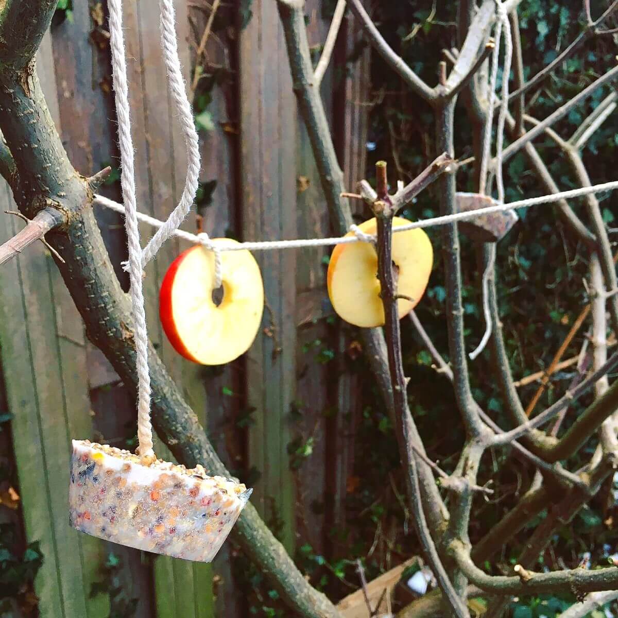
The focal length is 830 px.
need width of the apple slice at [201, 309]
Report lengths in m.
About 0.070m.
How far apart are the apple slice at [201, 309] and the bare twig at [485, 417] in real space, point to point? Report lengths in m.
0.287m
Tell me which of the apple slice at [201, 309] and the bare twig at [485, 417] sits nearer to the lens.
The apple slice, I think.
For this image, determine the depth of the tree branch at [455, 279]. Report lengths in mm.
About 574mm from the camera.
